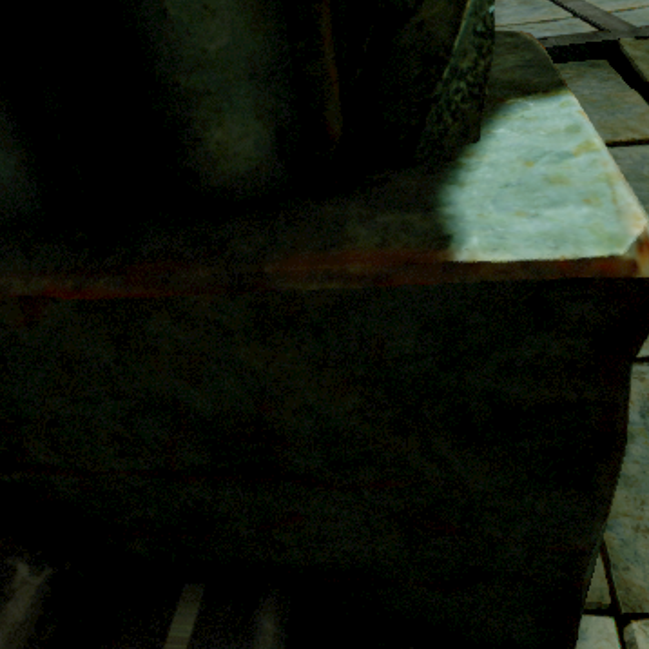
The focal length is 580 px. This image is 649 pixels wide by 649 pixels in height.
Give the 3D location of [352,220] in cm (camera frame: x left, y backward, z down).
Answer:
(-3, -67, -12)

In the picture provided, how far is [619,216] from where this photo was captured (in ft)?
2.06

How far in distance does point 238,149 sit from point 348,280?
22 centimetres

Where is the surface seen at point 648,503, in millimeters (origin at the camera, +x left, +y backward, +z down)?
(-799, -1481, 436)

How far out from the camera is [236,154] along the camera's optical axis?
690 millimetres

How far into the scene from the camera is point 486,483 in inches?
31.8

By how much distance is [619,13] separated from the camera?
5336mm

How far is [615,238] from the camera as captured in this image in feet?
1.96

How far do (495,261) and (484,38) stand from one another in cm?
38

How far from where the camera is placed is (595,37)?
4.20 m

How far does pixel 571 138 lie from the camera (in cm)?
80

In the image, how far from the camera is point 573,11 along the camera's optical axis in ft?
18.1

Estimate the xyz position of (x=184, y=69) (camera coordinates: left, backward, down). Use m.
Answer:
(0.16, -0.63, -0.28)

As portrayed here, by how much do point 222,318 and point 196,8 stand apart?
1.09ft

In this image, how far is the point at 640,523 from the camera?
144 centimetres
